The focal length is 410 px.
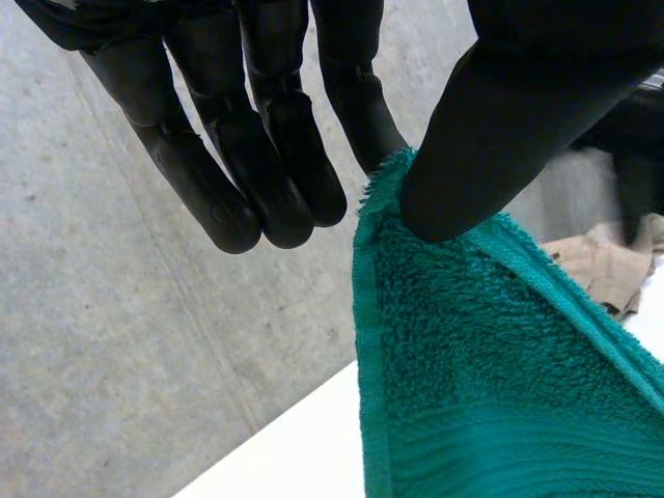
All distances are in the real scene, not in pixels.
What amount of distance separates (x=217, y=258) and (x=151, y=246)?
0.106 metres

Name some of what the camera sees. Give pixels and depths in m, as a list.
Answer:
- grey wall (126, 343): 0.617 m

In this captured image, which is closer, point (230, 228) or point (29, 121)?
point (230, 228)

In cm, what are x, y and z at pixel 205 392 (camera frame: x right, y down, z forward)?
(-21.1, 23.3, 67.4)

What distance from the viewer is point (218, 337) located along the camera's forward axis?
27.22 inches

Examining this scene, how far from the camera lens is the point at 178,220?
0.670m

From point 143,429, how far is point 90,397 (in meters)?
0.092

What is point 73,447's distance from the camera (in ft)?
1.880

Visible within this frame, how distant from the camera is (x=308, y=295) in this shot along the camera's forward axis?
78.8cm

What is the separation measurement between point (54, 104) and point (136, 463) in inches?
21.67

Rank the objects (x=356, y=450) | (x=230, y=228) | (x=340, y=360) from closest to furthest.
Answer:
(x=230, y=228) → (x=356, y=450) → (x=340, y=360)

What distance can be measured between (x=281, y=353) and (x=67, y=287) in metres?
0.359

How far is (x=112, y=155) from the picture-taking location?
24.71 inches

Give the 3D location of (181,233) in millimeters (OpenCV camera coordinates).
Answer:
(-250, -31, 670)

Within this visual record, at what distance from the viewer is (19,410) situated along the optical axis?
1.787 feet

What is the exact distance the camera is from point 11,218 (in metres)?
0.558

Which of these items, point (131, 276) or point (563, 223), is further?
point (563, 223)

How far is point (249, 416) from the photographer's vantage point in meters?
0.710
